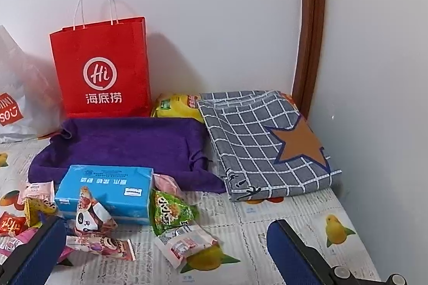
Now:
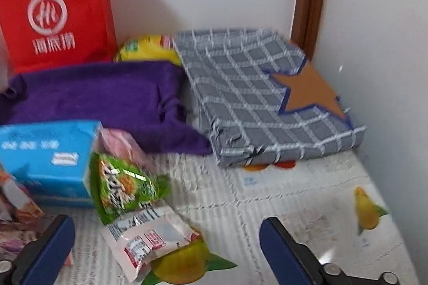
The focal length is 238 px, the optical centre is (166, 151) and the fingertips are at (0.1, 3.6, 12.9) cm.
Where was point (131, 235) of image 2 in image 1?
[175, 241]
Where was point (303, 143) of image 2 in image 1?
[289, 184]
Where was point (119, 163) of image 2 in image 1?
[168, 196]
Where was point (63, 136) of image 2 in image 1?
[128, 176]
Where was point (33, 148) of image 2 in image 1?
[106, 183]
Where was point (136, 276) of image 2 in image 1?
[179, 264]
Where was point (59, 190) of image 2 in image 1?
[127, 212]
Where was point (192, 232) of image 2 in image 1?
[213, 239]
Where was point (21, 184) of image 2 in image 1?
[104, 207]
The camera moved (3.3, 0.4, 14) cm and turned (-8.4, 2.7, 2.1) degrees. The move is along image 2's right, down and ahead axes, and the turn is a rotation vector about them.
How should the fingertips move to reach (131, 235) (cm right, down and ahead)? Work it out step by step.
In image 1: (175, 241)
Lens distortion: too large to triangulate
Depth ≈ 20.2 cm
Right of the camera ≈ -3.2 cm
Down from the camera ≈ 7.5 cm
From the fingertips = (right, down, depth) - fingertips = (-3.2, 7.5, 20.2) - (0.1, 3.6, 12.9) = (-3.3, 3.9, 7.3) cm
Between the fingers? no
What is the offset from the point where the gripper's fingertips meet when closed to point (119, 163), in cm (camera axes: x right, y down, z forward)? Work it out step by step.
In image 1: (168, 196)
Lens distortion: small
Corrected for the turn = (168, 196) rotated by (8.4, -2.7, -2.1) degrees = (158, 161)
Shift in x = 158 - 119 = 39 px
Pixels from centre = 158 - 166 = -8 px
Depth = (focal length * move right - pixels from centre * move ahead) / shift = (238 * 3.3 - (-8) * 14) / 39 = (785.4 - (-112)) / 39 = 897.4 / 39 = 23.0 cm
Right of the camera ≈ -4.7 cm
Down from the camera ≈ 1.1 cm
From the fingertips = (right, down, depth) - fingertips = (-4.7, 1.1, 23.0) - (0.1, 3.6, 12.9) = (-4.8, -2.5, 10.1) cm
Between the fingers? no
